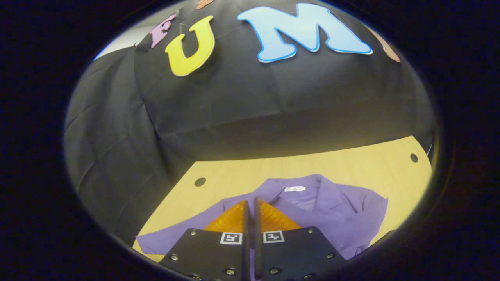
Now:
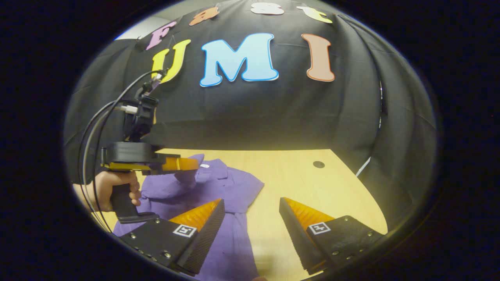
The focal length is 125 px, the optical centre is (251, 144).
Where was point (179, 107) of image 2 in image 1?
[232, 98]
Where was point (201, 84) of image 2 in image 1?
[262, 59]
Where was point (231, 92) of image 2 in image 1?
[318, 67]
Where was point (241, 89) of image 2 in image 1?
[333, 63]
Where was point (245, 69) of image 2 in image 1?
[326, 36]
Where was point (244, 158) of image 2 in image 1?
[349, 164]
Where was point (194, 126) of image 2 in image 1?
[265, 125]
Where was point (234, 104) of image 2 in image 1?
[328, 84]
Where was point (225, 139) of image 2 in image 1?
[316, 139]
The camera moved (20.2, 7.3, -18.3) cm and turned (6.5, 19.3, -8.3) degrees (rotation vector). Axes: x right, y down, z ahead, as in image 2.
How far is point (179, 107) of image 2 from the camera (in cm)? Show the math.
Match in image 1: (232, 98)
Lens distortion: too large to triangulate
Depth ≈ 53.7 cm
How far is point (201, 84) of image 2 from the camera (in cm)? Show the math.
Match in image 1: (262, 59)
Lens distortion: too large to triangulate
Depth ≈ 48.4 cm
